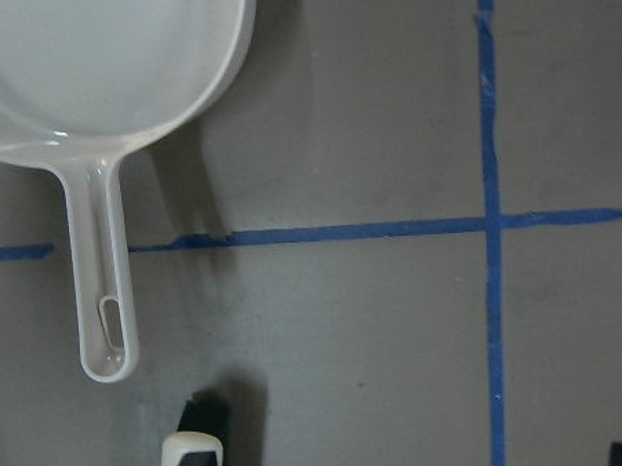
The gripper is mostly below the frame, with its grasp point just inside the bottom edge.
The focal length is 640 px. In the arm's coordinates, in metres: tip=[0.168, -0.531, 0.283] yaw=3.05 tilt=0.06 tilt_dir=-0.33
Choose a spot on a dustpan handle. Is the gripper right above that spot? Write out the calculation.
Dustpan handle: pixel (99, 251)
Where the gripper would land: (405, 274)
Error right in the image ≈ -0.176 m
Error up in the image ≈ 0.028 m
Image right, in the arm's axes = (cos(yaw), sin(yaw)) = (cos(3.05), sin(3.05)) = (-0.996, 0.091)
Image up, in the arm's axes = (-sin(yaw), cos(yaw)) = (-0.091, -0.996)
Move = error right × image right + error up × image up = -0.176 × (-0.996, 0.091) + 0.028 × (-0.091, -0.996) = (0.173, -0.044) m
Goal = tip + move = (0.168, -0.531) + (0.173, -0.044) = (0.341, -0.575) m
Length of the move = √(0.173² + (-0.044)²) = 0.179 m
Lined up (within 0.02 m)? 0.179 ≥ 0.02, so no
